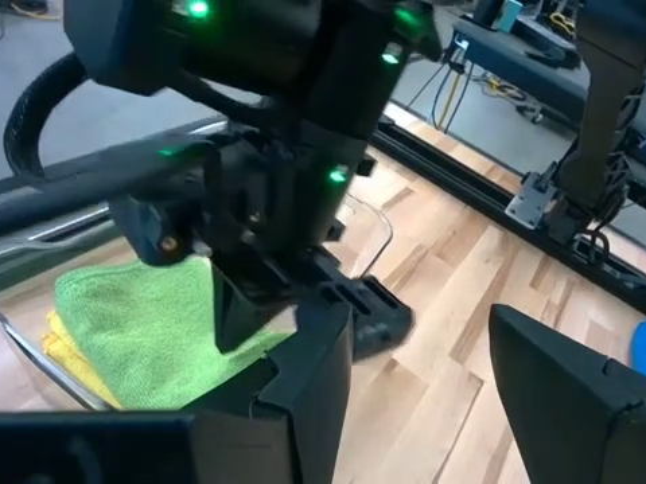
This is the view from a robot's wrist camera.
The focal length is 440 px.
1. Depth estimate for the green towel near 133,308, please. Measure in inches. Tell me briefly.
About 12.2 inches.
2. What's the horizontal offset of the yellow towel near 59,344 from the tool tip in this view in inches? Tell me briefly.
Should be 8.9 inches to the left.
3. i need the depth for the yellow towel near 59,344
Measure in inches. Tell me briefly.
11.3 inches.
4. Work out how far left or right the green towel near 133,308 is from the claw. Measure in inches. Tell me briefly.
7.4 inches to the left.
